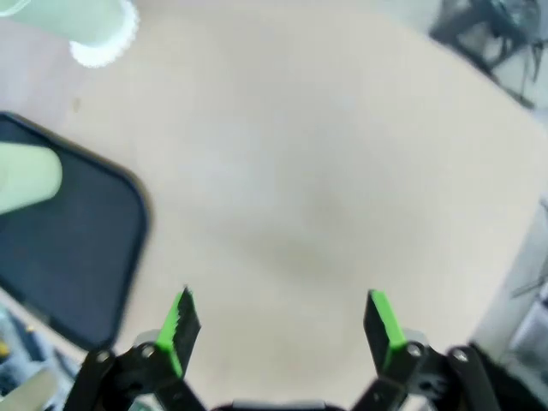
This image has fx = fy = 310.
Question: Which is nearer to the camera, would you say: the surface at (42, 390) or the surface at (199, 151)?
a: the surface at (42, 390) b: the surface at (199, 151)
Answer: b

Question: Please tell me the depth of the surface at (229, 223) as seen from the camera.
a: 13in b: 7in
Answer: a

Question: Give me the range from the camera to the surface at (284, 309).
a: 13in b: 20in
Answer: a

Question: how far away is the surface at (260, 253) from the camera in this shot
a: 13in b: 6in c: 8in
Answer: a

Question: Report the depth value at the surface at (313, 98).
a: 38in b: 21in c: 12in d: 7in
Answer: c

Question: how far away is the surface at (34, 318) from the camera in this shot
a: 72in b: 41in c: 23in d: 13in
Answer: d

